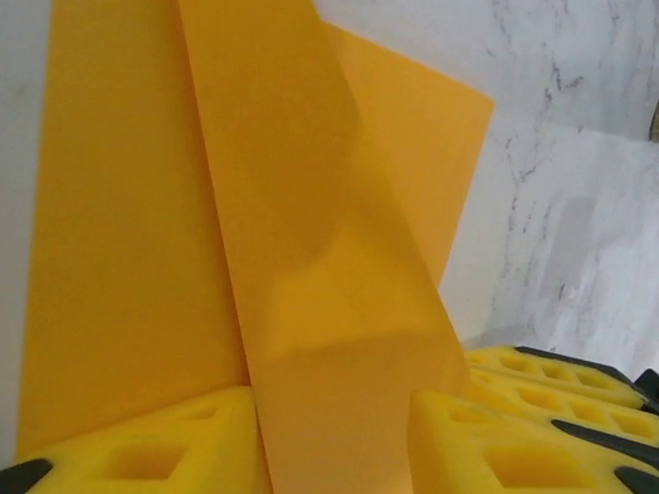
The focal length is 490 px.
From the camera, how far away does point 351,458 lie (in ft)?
0.366

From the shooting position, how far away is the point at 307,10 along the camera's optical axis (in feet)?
0.229

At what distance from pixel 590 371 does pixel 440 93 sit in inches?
4.25

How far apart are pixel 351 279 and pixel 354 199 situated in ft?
0.051

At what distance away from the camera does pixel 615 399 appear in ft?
0.473

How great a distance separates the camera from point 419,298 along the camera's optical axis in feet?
0.340

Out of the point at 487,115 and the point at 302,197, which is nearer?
the point at 302,197

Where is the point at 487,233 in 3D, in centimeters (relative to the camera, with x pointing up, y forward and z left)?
(0.4, 14.9, -4.8)

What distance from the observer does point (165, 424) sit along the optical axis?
74 mm

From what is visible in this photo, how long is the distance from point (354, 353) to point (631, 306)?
16.22 inches

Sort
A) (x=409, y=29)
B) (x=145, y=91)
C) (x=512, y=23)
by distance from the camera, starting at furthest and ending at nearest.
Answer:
1. (x=512, y=23)
2. (x=409, y=29)
3. (x=145, y=91)

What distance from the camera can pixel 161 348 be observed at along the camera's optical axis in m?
0.073

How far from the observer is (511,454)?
6.9 centimetres

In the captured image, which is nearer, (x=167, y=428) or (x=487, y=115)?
(x=167, y=428)

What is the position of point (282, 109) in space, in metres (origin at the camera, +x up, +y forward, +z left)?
(0.020, 0.072, 0.007)

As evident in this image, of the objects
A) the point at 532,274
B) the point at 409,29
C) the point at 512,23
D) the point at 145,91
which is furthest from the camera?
the point at 532,274

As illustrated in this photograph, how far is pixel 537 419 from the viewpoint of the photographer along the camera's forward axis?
0.122 metres

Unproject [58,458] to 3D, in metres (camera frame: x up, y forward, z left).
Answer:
(-0.028, 0.064, 0.036)

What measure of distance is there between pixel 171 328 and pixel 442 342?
0.063m

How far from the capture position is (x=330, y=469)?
10.9 cm

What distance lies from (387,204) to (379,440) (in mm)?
59

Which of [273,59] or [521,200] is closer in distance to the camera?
[273,59]

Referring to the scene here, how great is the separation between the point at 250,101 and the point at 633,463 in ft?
0.231
